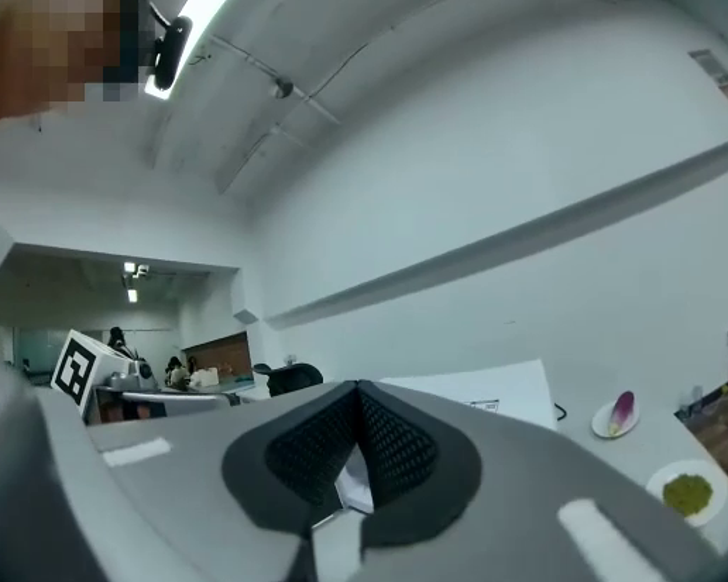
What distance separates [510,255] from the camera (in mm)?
1117

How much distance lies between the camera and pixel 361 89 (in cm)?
144.0

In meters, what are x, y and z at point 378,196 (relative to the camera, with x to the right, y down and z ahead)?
(0.109, -0.694, 1.470)

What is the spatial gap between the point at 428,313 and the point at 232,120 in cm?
257.9

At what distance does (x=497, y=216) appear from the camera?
1.022 metres

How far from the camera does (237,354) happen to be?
292.8 centimetres

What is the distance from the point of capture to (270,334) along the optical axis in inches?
92.25

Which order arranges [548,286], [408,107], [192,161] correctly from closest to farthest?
[548,286], [408,107], [192,161]

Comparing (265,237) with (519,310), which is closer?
(519,310)

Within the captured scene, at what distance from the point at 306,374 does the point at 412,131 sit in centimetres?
167.8

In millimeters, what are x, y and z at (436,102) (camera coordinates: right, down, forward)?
(533, -1373, 1176)

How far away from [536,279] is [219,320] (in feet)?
13.656

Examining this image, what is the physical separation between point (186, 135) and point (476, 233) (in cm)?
282.6

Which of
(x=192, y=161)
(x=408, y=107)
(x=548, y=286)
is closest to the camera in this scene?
(x=548, y=286)

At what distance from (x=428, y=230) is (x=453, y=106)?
0.940 meters

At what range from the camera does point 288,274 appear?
207.6cm

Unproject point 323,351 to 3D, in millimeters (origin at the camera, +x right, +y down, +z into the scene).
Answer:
(-378, 575, 1962)

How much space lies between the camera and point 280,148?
1.898 metres

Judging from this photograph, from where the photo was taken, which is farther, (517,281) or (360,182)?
(360,182)

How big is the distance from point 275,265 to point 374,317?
1.271 metres

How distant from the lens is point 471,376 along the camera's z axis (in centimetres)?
43.4

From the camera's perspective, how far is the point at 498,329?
1152 millimetres

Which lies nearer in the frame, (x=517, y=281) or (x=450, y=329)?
(x=517, y=281)
